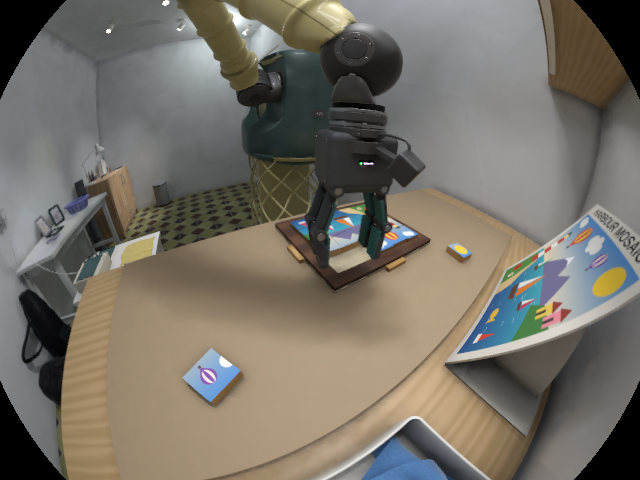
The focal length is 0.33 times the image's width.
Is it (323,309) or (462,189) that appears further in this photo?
(462,189)

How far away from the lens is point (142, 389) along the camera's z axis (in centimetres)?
13.9

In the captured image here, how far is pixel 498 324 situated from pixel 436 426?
15.0 centimetres

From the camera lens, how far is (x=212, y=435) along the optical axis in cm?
12.3

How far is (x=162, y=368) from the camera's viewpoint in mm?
172

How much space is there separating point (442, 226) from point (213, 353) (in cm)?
58.1

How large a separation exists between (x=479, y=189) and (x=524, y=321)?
74.1 centimetres

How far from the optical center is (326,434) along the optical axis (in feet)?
0.462

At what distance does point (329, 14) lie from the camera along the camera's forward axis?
11.6 cm

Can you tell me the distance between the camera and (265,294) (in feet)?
0.978

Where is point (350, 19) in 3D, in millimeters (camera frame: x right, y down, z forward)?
(29, -210, 120)

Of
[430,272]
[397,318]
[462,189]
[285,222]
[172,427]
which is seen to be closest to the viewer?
[172,427]

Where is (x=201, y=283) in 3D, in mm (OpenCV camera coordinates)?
(-195, 72, 304)

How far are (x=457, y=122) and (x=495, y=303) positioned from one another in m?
0.776

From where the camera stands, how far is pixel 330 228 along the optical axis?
16.89 inches

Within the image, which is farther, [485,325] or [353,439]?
[485,325]

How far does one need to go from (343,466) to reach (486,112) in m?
1.013

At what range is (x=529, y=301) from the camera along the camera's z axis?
0.169 meters

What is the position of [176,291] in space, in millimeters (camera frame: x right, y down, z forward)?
(-235, 84, 282)

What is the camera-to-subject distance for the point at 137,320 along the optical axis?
0.219 meters

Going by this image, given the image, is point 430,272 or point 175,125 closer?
point 430,272

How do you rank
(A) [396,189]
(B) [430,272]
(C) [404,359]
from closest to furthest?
(C) [404,359] < (B) [430,272] < (A) [396,189]

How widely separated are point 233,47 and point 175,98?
3.022 metres
